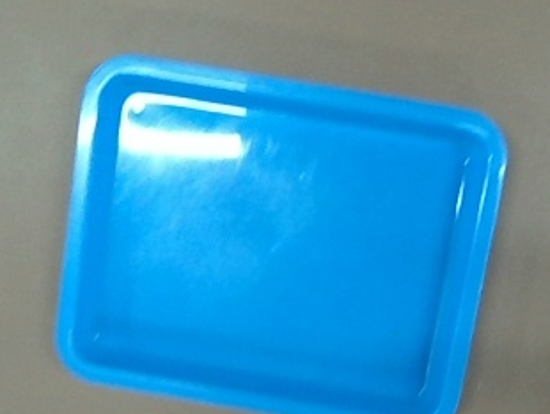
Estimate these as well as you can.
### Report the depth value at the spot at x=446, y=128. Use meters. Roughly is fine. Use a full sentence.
The spot at x=446, y=128 sits 0.53 m from the camera.

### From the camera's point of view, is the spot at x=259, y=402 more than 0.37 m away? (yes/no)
Yes.

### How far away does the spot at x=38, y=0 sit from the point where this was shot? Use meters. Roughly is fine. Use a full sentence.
The z-distance from the camera to the spot at x=38, y=0 is 0.58 m.

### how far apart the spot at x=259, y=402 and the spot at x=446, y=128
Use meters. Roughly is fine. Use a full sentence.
As the crow flies, the spot at x=259, y=402 to the spot at x=446, y=128 is 0.26 m.

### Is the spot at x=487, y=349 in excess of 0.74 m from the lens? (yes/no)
No.

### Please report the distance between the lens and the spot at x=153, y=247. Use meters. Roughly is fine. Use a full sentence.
As far as I can tell, the spot at x=153, y=247 is 0.58 m from the camera.

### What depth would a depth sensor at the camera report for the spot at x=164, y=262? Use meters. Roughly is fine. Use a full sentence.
The spot at x=164, y=262 sits 0.58 m from the camera.

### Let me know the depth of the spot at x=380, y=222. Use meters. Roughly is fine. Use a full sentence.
The spot at x=380, y=222 appears at a camera distance of 0.56 m.

